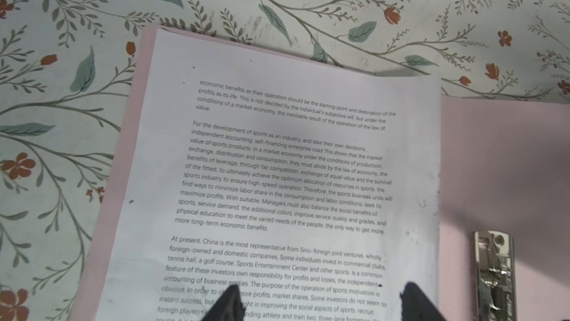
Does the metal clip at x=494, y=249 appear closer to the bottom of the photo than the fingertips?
No.
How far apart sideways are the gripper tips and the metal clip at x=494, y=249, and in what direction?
Estimate: 5.3 in right.
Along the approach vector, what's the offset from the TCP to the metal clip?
3.5 in in the pointing direction.
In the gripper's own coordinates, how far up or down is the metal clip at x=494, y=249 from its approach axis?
You'd move 2.8 in down.
